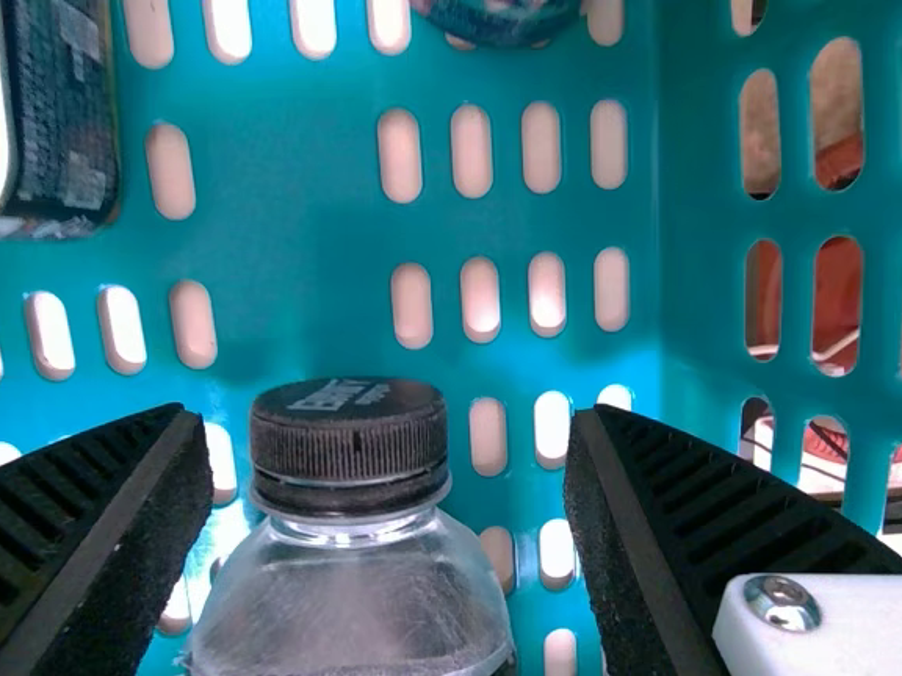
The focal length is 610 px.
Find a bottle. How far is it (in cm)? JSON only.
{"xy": [353, 629], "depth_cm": 10.6}
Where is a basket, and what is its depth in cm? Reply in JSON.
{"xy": [296, 243], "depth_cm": 15.4}
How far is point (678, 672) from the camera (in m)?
0.064
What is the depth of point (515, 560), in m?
0.176
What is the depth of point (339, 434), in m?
0.106
